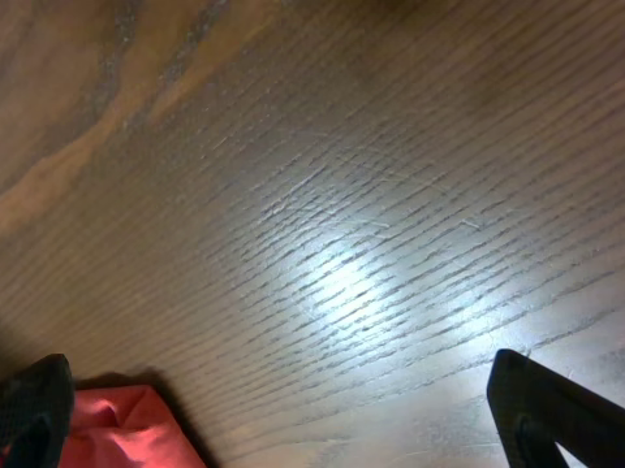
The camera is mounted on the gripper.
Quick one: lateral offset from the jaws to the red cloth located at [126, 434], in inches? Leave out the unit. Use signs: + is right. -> -3.1
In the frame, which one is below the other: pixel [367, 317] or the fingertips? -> the fingertips
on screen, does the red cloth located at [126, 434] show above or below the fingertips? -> below
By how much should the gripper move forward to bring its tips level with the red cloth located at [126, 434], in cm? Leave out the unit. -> 8.3
